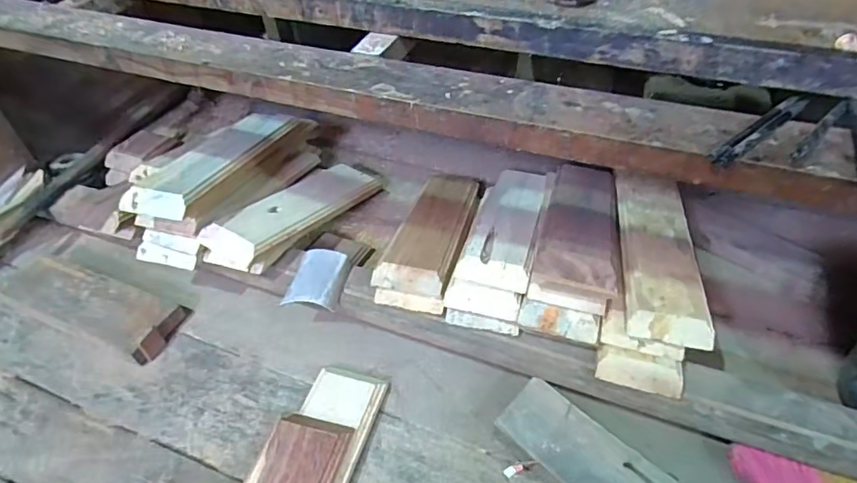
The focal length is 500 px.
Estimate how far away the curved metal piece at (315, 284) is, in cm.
79.6
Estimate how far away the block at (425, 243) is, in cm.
88.8
